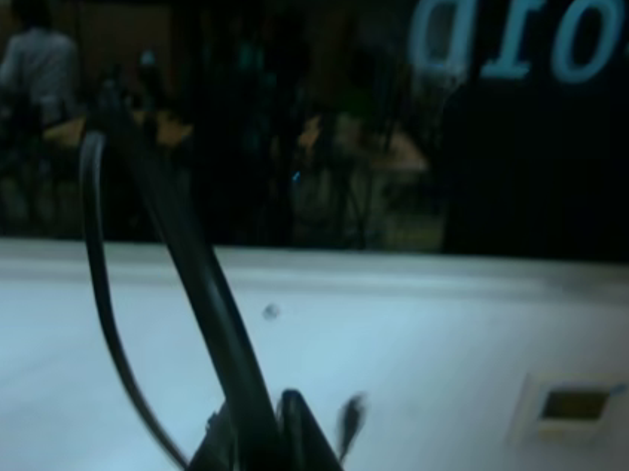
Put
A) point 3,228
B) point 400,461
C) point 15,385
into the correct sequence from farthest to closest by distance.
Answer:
point 400,461 → point 15,385 → point 3,228

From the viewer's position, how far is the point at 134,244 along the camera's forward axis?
576 millimetres

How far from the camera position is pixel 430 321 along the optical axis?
61.5cm

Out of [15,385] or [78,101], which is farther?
[15,385]

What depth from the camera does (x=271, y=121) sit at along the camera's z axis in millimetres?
548

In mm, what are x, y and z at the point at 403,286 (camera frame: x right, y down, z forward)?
(106, 61, 595)

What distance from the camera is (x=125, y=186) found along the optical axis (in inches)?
21.58

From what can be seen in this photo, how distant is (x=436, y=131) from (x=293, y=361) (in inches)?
13.19

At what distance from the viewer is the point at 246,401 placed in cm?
8.2

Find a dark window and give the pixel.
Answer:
(320, 103)

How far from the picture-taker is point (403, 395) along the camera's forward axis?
661 millimetres

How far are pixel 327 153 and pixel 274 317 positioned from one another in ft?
0.691

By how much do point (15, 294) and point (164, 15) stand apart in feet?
1.247

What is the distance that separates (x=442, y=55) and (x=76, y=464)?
74.1 centimetres

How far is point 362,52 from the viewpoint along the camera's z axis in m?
0.527

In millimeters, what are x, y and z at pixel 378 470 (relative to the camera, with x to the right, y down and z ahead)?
(93, 345, 716)

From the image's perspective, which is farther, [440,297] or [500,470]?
[500,470]

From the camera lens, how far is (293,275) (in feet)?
1.909
